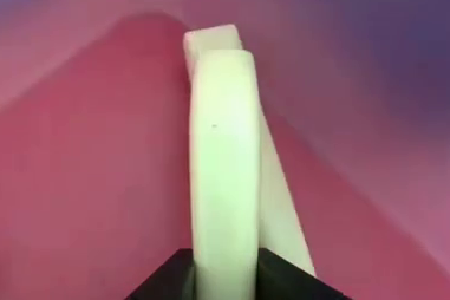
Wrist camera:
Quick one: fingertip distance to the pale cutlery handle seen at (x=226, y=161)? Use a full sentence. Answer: The gap from the gripper tips to the pale cutlery handle seen at (x=226, y=161) is around 3.1 cm.
